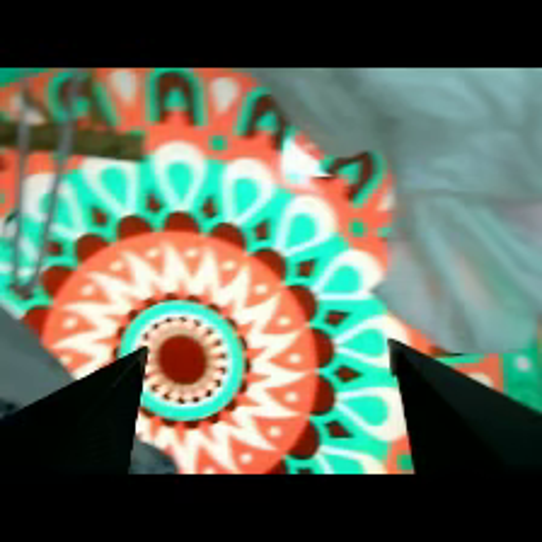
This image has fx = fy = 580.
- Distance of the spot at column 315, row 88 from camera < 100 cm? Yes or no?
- Yes
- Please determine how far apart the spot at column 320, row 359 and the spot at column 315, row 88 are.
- 20.1 cm
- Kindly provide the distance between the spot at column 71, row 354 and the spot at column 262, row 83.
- 25.0 cm
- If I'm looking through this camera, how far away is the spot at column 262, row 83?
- 45.2 cm
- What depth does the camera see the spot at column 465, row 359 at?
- 44.4 cm
